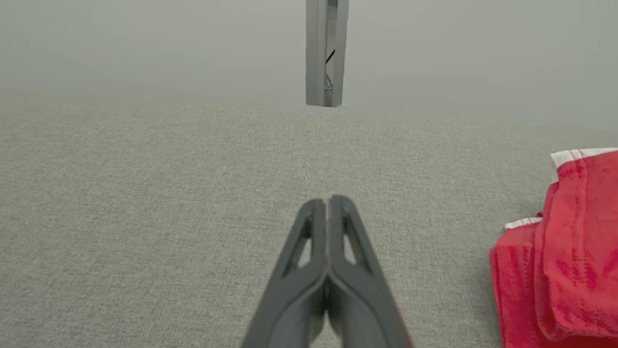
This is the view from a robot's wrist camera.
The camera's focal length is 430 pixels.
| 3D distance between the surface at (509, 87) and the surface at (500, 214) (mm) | 477 |
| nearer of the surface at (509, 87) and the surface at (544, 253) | surface at (544, 253) |
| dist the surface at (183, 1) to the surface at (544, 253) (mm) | 655 |
